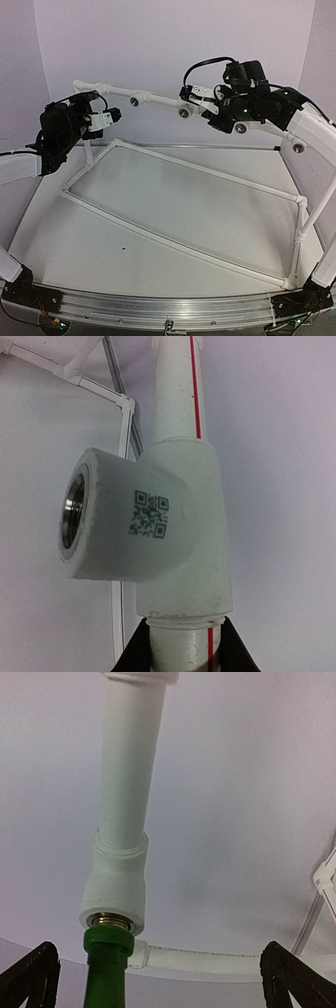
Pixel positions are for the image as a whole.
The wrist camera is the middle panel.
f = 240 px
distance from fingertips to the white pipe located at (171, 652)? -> 0.029 meters
